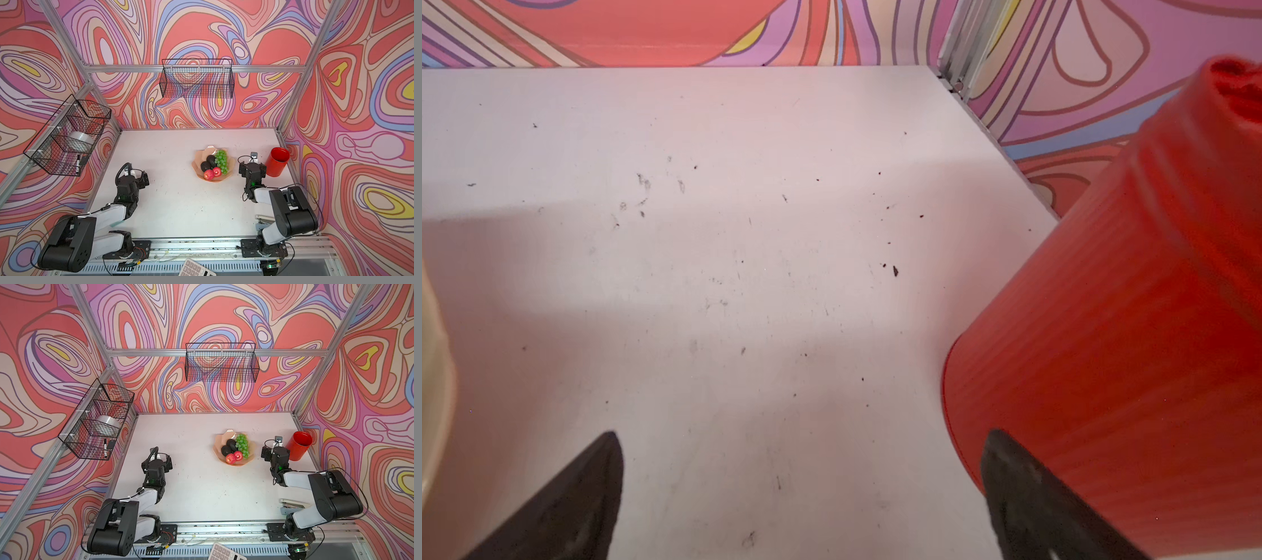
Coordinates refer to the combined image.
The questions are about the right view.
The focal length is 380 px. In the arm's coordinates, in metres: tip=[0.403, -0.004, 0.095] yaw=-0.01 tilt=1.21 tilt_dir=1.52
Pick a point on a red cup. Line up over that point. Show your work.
Red cup: pixel (1186, 336)
Spot straight below the gripper: (775, 514)
Error right in the picture ≈ 0.089 m
Error up in the picture ≈ 0.015 m
Picture right, in the arm's axes = (cos(yaw), sin(yaw)) = (cos(-0.01), sin(-0.01)) = (1.000, -0.010)
Picture up, in the arm's axes = (-sin(yaw), cos(yaw)) = (0.010, 1.000)
Move = error right · picture right + error up · picture up = 0.089 · (1.000, -0.010) + 0.015 · (0.010, 1.000) = (0.089, 0.014) m
Goal = tip + move = (0.403, -0.004) + (0.089, 0.014) = (0.492, 0.010) m
Length of the move = √(0.089² + 0.014²) = 0.090 m
Lined up before moving (within 0.02 m)? 0.090 ≥ 0.02, so no
